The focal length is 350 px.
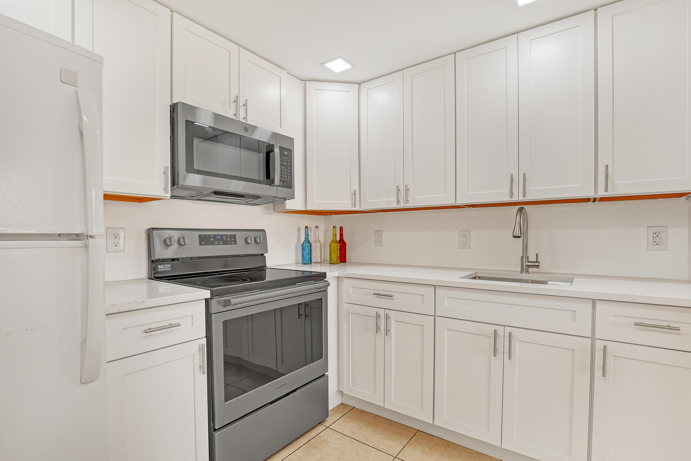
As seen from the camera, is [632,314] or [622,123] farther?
[622,123]

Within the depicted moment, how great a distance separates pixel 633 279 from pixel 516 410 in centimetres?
92

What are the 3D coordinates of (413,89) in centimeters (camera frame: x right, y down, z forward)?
(44, -91, 229)

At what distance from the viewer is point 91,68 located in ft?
3.43

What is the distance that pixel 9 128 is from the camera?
888mm

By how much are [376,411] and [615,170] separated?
6.10 ft

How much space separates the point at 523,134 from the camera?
1.90 m

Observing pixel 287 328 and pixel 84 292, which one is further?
pixel 287 328

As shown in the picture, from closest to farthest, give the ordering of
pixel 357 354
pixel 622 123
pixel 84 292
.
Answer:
pixel 84 292 → pixel 622 123 → pixel 357 354

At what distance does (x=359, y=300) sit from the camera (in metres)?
2.18

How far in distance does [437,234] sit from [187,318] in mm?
1698

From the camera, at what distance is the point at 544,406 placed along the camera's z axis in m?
1.59

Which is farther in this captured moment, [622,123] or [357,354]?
[357,354]

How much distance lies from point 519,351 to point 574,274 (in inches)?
26.8

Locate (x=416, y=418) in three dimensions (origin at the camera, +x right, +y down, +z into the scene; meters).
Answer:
(0.41, 1.09, 2.04)

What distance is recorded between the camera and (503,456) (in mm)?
1762

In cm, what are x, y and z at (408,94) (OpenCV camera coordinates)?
(41, -89, 231)

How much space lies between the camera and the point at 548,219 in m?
2.09

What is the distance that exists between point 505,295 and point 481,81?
1214 millimetres

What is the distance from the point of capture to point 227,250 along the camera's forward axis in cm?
217

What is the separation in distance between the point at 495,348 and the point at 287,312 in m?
1.06

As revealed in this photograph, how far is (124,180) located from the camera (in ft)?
5.15

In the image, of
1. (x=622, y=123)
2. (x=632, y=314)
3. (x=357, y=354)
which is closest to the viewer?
(x=632, y=314)
